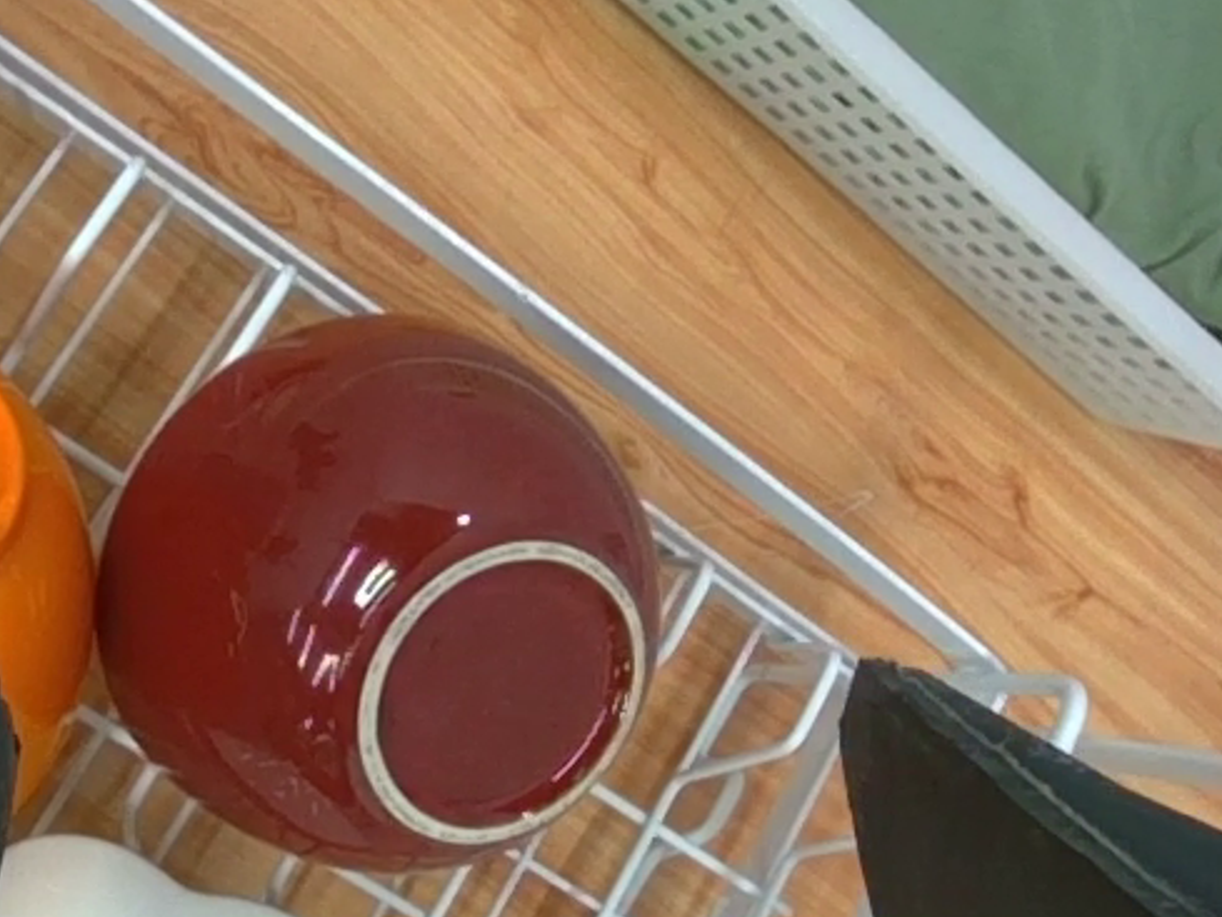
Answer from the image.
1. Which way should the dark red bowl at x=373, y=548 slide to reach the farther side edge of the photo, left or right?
right
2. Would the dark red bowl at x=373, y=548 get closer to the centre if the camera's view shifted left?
yes
